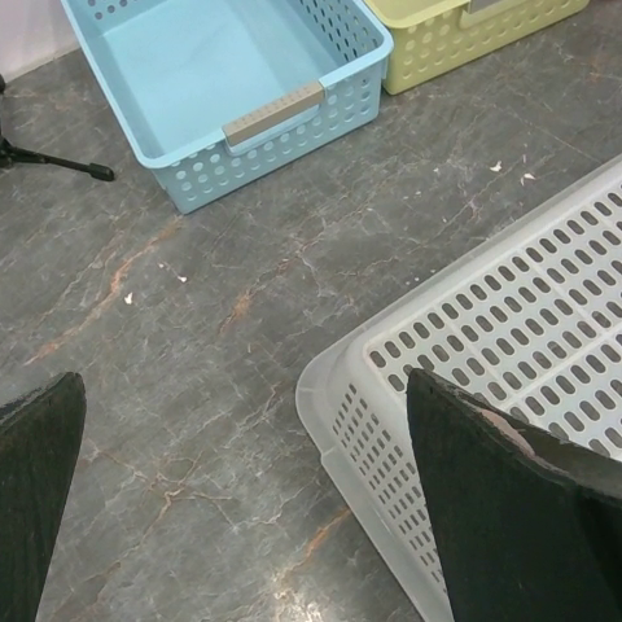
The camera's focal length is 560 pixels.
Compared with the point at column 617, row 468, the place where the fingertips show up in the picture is higher.
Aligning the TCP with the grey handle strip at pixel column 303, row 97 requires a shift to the right.
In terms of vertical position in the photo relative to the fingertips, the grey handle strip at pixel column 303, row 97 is further up.
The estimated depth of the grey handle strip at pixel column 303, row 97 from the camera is 16.0 inches.
